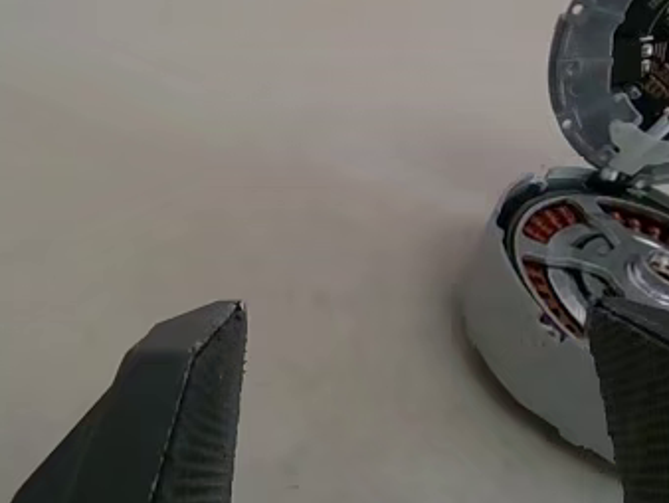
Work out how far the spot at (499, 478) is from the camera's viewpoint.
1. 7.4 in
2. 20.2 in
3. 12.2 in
1
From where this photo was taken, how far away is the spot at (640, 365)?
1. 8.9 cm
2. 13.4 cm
1
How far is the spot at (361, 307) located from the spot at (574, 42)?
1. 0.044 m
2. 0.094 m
2
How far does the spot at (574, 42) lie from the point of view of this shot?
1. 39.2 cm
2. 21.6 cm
2
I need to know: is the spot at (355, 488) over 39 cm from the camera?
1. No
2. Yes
1
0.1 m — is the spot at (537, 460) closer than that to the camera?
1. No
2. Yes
1
